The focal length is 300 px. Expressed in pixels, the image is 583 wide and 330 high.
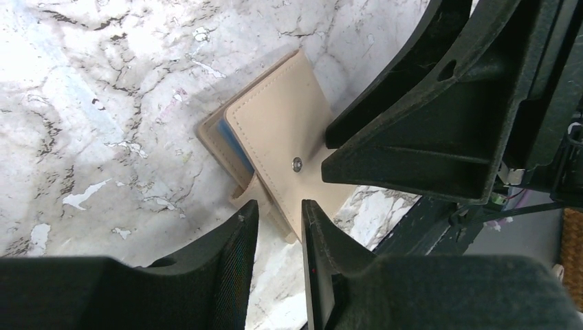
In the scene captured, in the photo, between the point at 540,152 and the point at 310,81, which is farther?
the point at 310,81

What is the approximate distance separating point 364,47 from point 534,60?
5.31 inches

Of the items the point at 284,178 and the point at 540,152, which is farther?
the point at 284,178

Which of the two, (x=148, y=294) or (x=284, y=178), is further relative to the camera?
(x=284, y=178)

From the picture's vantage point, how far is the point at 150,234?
6.19 inches

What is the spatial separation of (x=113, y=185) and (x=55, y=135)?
32 mm

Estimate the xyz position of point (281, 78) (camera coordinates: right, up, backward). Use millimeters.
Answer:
(-7, 52, -170)

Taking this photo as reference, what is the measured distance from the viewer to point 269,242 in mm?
203

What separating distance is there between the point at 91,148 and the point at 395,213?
0.244 metres

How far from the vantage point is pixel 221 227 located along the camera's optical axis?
0.344ft

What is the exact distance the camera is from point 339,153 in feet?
0.508

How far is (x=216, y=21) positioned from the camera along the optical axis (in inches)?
6.23

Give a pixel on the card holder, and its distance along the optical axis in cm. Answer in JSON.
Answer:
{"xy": [275, 131], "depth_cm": 17.1}

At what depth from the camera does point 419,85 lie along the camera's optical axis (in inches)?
5.12

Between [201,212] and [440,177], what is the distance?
0.131 m

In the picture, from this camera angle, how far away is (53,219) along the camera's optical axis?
0.132 metres

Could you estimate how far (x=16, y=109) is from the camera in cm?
11.9

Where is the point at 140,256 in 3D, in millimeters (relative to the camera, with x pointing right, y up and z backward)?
(-81, -46, -156)
